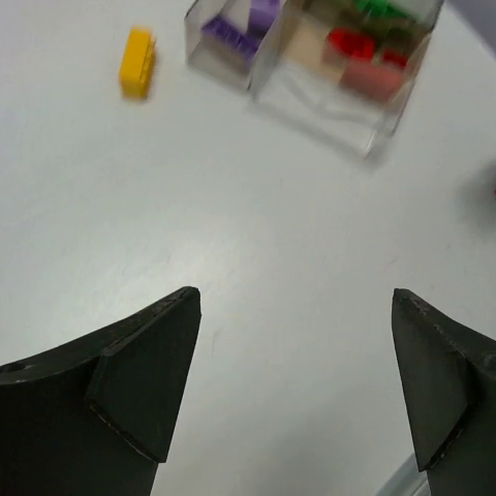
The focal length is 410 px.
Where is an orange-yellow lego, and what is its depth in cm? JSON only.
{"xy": [135, 71], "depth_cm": 39.3}
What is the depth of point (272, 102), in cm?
46.4
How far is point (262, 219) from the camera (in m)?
0.42
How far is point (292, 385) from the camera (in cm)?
38.1
